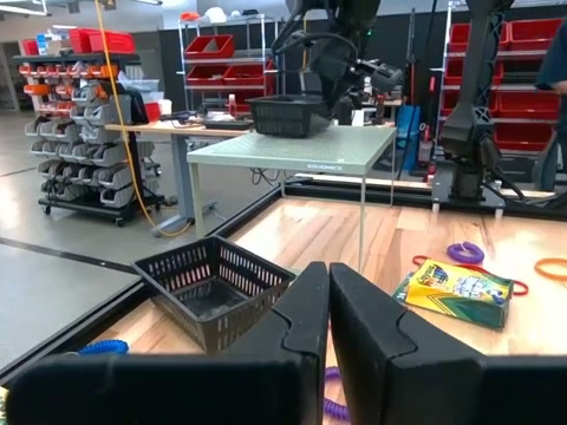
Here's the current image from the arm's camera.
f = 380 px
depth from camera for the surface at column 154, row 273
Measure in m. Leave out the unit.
0.440
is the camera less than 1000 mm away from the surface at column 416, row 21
no
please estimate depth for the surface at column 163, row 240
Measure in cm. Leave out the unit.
260.5
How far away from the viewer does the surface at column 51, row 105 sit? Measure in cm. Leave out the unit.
289.6
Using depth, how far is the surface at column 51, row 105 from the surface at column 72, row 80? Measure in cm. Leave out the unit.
33.5
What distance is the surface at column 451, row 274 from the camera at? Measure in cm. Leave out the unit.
43.8
